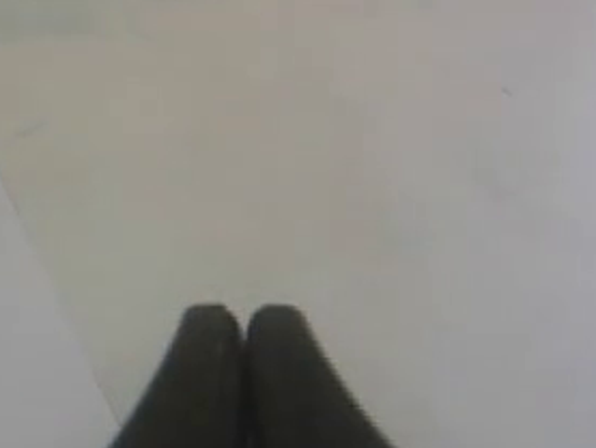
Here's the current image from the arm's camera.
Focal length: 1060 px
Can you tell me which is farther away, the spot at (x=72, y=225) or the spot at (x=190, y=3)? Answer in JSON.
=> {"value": "spot at (x=190, y=3)"}
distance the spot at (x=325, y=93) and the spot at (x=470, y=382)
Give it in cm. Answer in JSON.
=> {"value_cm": 14.8}
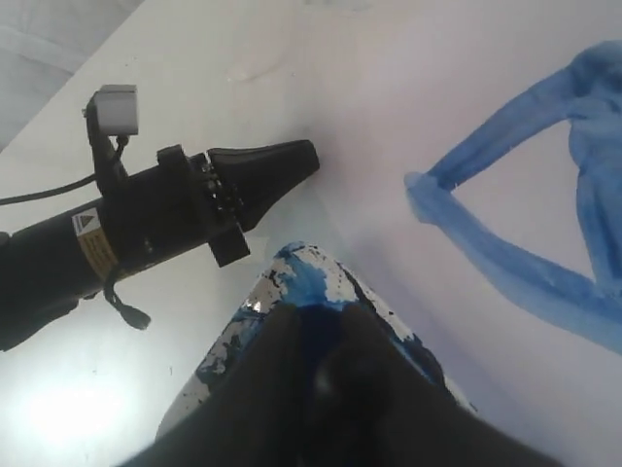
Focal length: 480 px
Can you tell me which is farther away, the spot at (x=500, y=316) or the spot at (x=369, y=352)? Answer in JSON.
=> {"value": "spot at (x=500, y=316)"}
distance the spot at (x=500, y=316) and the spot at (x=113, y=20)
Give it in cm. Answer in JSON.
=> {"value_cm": 78.9}
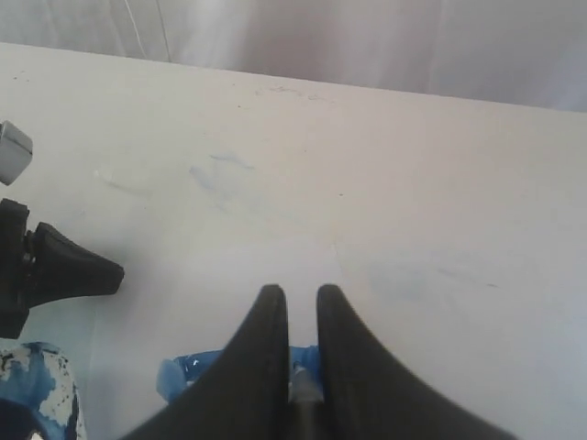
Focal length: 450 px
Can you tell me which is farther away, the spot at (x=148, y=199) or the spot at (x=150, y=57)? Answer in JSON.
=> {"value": "spot at (x=150, y=57)"}
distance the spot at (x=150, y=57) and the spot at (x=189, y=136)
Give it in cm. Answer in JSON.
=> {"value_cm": 29.4}
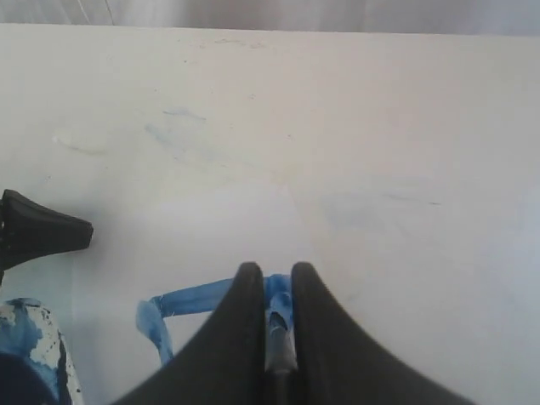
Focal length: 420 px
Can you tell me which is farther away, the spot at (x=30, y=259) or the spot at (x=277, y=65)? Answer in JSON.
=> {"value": "spot at (x=277, y=65)"}
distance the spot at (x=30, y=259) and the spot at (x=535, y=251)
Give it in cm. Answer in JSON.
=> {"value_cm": 42.8}
